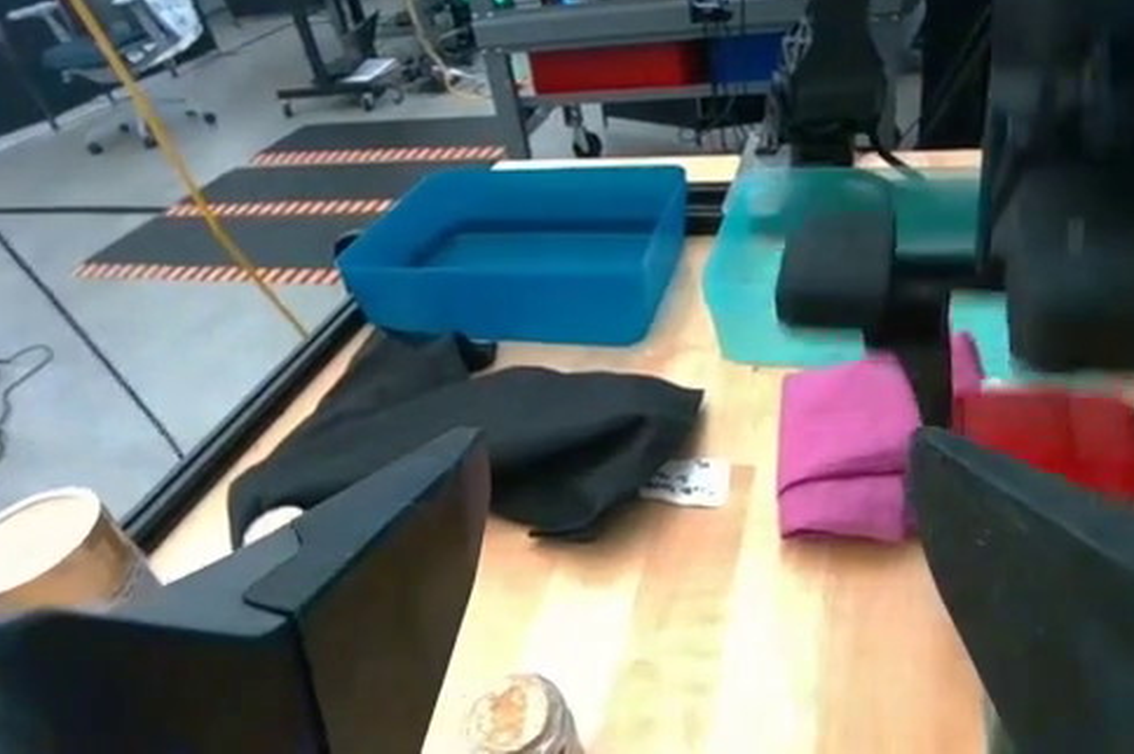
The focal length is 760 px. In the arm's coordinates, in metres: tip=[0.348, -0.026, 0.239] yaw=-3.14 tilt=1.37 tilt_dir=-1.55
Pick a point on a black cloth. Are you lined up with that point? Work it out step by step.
Black cloth: pixel (586, 429)
Where the gripper would land if lowered vertically: below the image
Gap right in the image ≈ -0.054 m
Gap up in the image ≈ 0.249 m
Image right, in the arm's axes = (cos(yaw), sin(yaw)) = (cos(-3.14), sin(-3.14)) = (-1.000, -0.002)
Image up, in the arm's axes = (-sin(yaw), cos(yaw)) = (0.002, -1.000)
Move = gap right * image right + gap up * image up = -0.054 * (-1.000, -0.002) + 0.249 * (0.002, -1.000) = (0.054, -0.249) m
Goal = tip + move = (0.348, -0.026) + (0.054, -0.249) = (0.402, -0.275) m
Length of the move = sqrt(0.054^2 + (-0.249)^2) = 0.255 m
Lined up (within 0.02 m)? 0.255 >= 0.02, so no
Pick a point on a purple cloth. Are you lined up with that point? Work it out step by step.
Purple cloth: pixel (846, 417)
Where the gripper would land if lowered vertically: below the image
Gap right in the image ≈ 0.090 m
Gap up in the image ≈ 0.254 m
Image right, in the arm's axes = (cos(yaw), sin(yaw)) = (cos(-3.14), sin(-3.14)) = (-1.000, -0.002)
Image up, in the arm's axes = (-sin(yaw), cos(yaw)) = (0.002, -1.000)
Move = gap right * image right + gap up * image up = 0.090 * (-1.000, -0.002) + 0.254 * (0.002, -1.000) = (-0.089, -0.254) m
Goal = tip + move = (0.348, -0.026) + (-0.089, -0.254) = (0.259, -0.280) m
Length of the move = sqrt((-0.089)^2 + (-0.254)^2) = 0.269 m
Lined up (within 0.02 m)? 0.269 >= 0.02, so no
